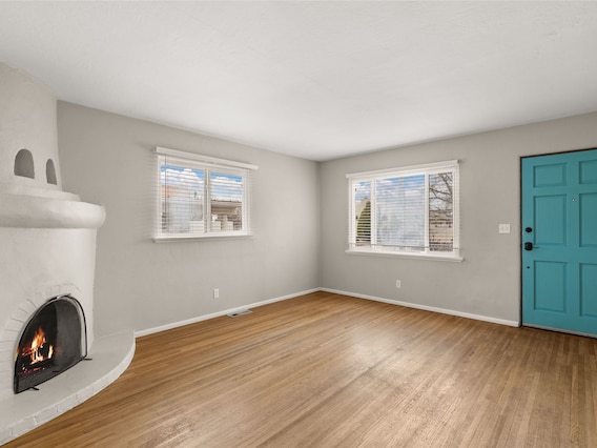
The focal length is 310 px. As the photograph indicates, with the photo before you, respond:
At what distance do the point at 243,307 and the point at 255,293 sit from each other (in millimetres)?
314

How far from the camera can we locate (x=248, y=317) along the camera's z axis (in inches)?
177

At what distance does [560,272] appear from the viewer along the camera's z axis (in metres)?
3.77

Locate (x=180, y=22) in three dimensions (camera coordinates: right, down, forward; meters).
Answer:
(-0.74, -1.25, 1.97)

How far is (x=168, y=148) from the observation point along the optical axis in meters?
3.98

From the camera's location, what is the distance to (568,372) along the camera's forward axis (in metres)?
2.74

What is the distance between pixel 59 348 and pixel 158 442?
55.4 inches

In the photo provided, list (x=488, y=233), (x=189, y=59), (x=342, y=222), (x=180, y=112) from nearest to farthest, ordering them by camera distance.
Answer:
(x=189, y=59) → (x=180, y=112) → (x=488, y=233) → (x=342, y=222)

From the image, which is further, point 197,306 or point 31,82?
point 197,306

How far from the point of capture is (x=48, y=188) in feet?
9.21

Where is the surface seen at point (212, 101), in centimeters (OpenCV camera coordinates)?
(-87, -125, 322)

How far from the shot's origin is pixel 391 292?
5.22 m

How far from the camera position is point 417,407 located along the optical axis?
7.40 ft

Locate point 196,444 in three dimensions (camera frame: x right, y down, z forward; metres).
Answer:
(-0.62, 1.33, 1.90)

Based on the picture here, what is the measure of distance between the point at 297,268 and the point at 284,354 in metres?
2.67

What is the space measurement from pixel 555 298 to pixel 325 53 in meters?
3.95

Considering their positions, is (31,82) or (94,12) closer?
(94,12)

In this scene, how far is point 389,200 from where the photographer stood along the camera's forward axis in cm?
532

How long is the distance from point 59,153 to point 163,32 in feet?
6.48

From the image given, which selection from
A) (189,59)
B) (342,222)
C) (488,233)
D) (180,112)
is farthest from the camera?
(342,222)

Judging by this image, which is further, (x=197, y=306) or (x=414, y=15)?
(x=197, y=306)

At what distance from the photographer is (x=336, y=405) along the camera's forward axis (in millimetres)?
2289

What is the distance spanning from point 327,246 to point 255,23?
4.57 metres
